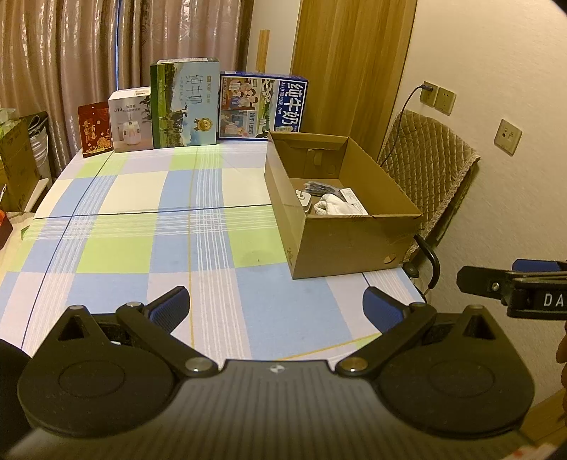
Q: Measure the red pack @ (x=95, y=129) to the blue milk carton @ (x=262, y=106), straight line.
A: My estimate is 54.1cm.
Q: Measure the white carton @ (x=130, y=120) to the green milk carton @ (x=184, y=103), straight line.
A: My estimate is 17.4cm.
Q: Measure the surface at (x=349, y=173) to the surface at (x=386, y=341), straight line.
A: My estimate is 62.3cm.
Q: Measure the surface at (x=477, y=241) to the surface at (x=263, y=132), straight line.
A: My estimate is 82.4cm.
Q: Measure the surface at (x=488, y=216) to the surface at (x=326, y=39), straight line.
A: My estimate is 81.8cm.
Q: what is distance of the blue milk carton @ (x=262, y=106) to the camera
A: Maybe 78.8cm.
